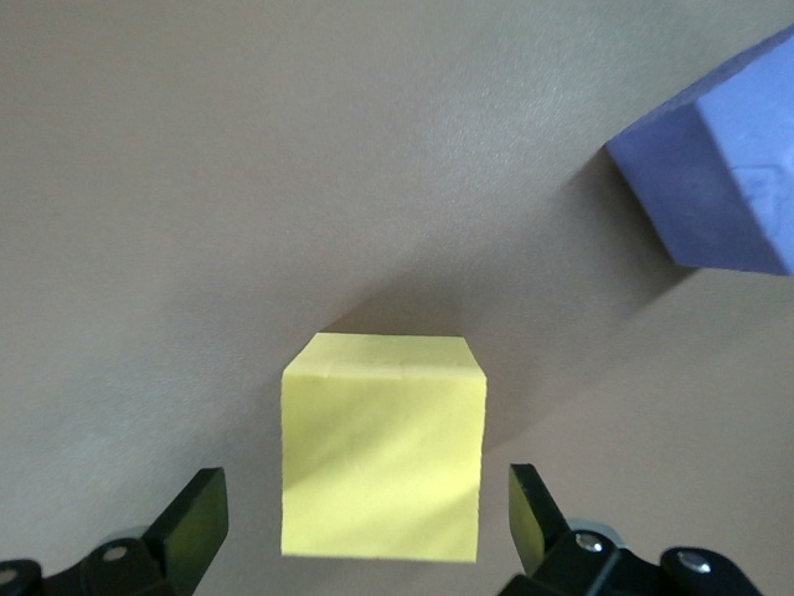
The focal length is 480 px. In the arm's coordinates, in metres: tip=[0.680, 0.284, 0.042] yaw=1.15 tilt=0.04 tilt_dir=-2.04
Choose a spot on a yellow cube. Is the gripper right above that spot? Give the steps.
Yellow cube: at (382, 447)
Going straight down, the gripper lands at: (368, 474)
Gap right in the image ≈ 0.006 m
Gap up in the image ≈ 0.016 m
Image right, in the arm's axes = (cos(yaw), sin(yaw)) = (cos(1.15), sin(1.15)) = (0.408, 0.913)
Image up, in the arm's axes = (-sin(yaw), cos(yaw)) = (-0.913, 0.408)
Move = gap right · image right + gap up · image up = 0.006 · (0.408, 0.913) + 0.016 · (-0.913, 0.408) = (-0.012, 0.012) m
Goal = tip + move = (0.680, 0.284) + (-0.012, 0.012) = (0.668, 0.296) m
Distance to move = √((-0.012)² + 0.012²) = 0.017 m
Lined up (within 0.02 m)? 0.017 < 0.02, so yes
